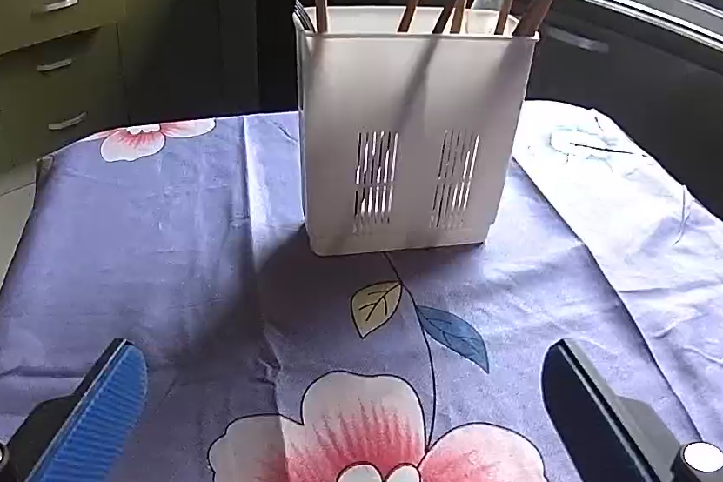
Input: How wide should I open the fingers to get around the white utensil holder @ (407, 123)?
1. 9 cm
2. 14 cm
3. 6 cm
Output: 2
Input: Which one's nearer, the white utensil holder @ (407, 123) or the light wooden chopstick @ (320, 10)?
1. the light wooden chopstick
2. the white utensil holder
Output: 1
